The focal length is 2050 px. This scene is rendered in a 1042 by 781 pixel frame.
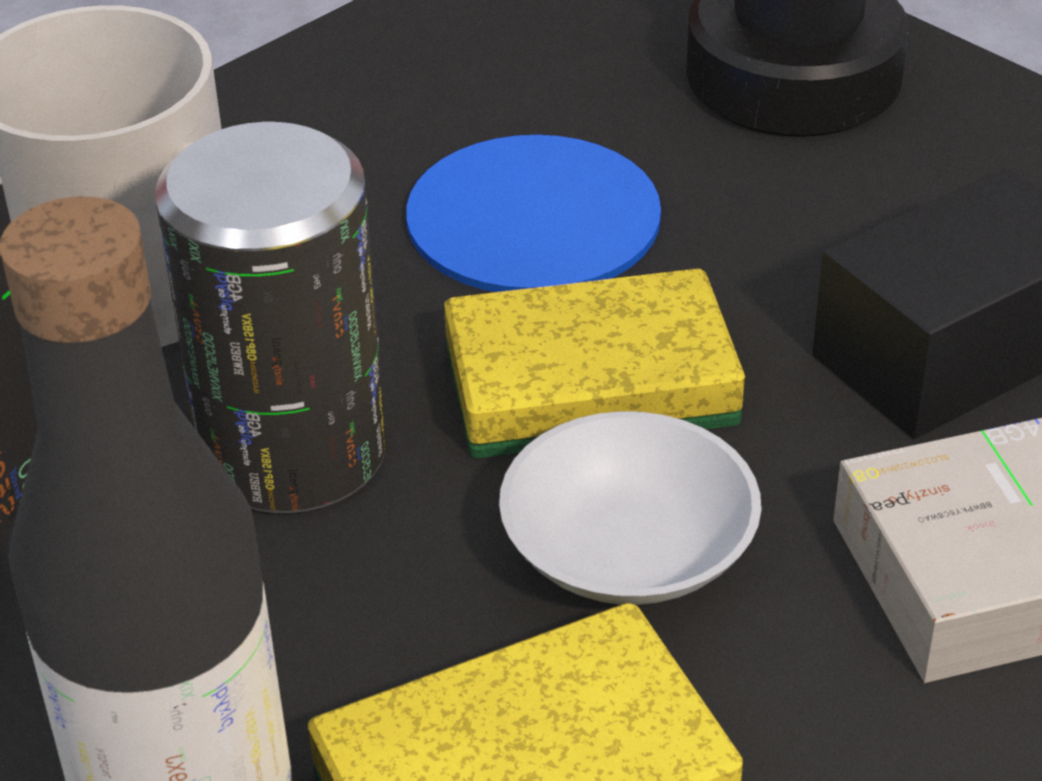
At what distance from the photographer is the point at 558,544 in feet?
2.245

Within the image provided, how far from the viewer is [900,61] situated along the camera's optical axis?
866 millimetres

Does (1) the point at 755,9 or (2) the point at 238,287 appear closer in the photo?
(2) the point at 238,287

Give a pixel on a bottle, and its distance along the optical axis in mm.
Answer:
(130, 528), 472 mm

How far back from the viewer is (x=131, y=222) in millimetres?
445

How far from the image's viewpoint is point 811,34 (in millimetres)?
851

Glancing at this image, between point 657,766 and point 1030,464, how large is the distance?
0.175 m

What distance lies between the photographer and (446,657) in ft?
2.147

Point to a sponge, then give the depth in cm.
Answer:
[590, 357], 72.6 cm

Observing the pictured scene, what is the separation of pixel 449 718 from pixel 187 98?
251 mm

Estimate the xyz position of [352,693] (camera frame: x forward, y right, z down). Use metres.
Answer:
(0.644, -0.053, 0.095)

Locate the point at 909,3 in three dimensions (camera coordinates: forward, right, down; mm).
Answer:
(2446, 464, -462)

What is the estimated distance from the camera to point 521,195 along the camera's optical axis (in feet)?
2.730

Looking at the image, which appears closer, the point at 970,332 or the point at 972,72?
the point at 970,332

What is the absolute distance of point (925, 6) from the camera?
2441 mm

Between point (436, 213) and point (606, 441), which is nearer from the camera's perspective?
point (606, 441)

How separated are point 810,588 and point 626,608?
7.4 cm

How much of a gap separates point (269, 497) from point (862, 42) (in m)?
0.334

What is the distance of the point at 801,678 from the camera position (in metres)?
0.645
